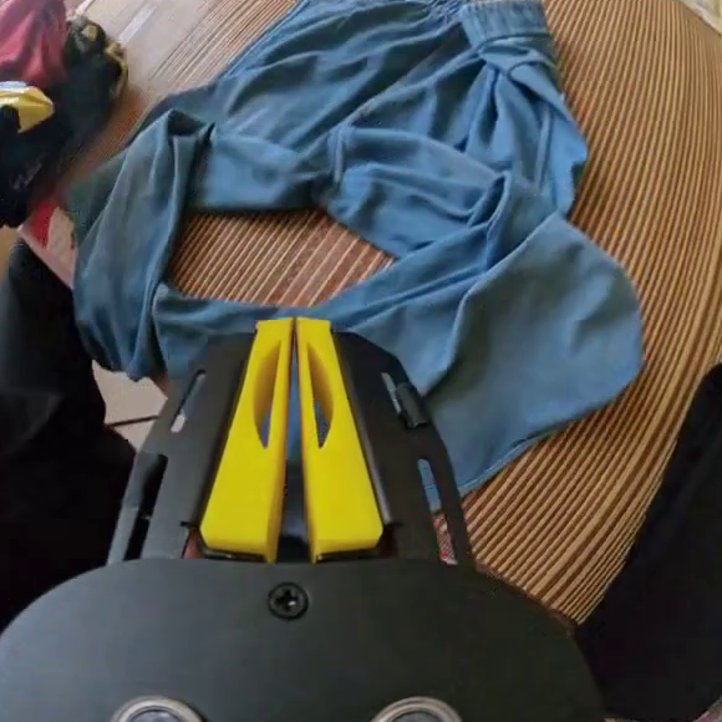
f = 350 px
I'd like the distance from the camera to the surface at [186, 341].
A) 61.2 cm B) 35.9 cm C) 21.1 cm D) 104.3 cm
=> B
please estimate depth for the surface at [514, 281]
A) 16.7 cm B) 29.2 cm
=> B
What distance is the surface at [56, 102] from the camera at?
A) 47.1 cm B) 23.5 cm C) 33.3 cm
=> C
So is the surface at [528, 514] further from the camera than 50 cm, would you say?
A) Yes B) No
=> B
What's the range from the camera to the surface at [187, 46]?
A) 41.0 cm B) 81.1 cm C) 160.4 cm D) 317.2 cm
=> A
